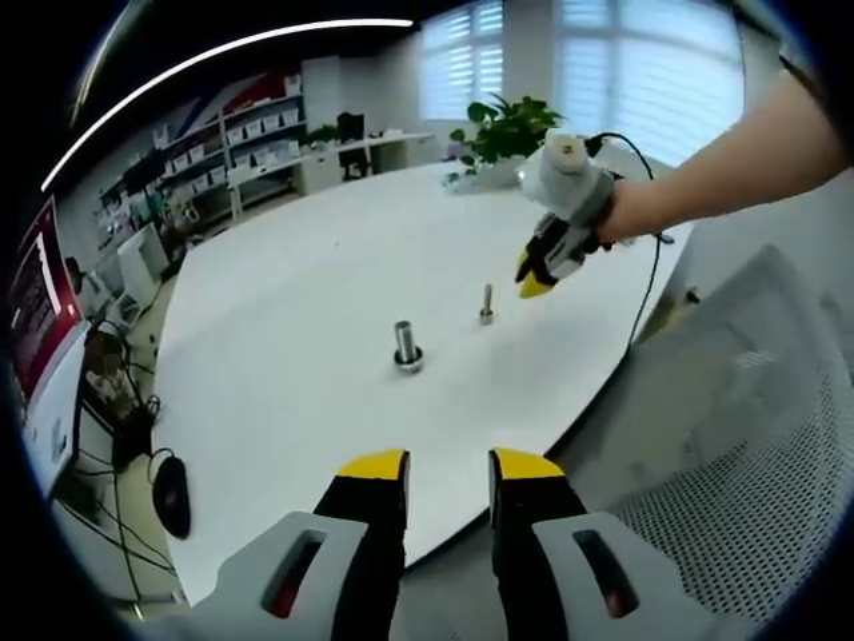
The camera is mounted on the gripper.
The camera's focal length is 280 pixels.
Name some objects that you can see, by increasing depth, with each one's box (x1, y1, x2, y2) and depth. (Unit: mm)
1. white desk: [153, 164, 654, 604]; 398 mm
2. green potted plant: [446, 95, 562, 187]; 771 mm
3. white desk: [228, 134, 439, 218]; 2404 mm
4. black office chair: [338, 112, 371, 180]; 2877 mm
5. white storage bin: [263, 114, 282, 132]; 3187 mm
6. white storage bin: [282, 110, 299, 127]; 3322 mm

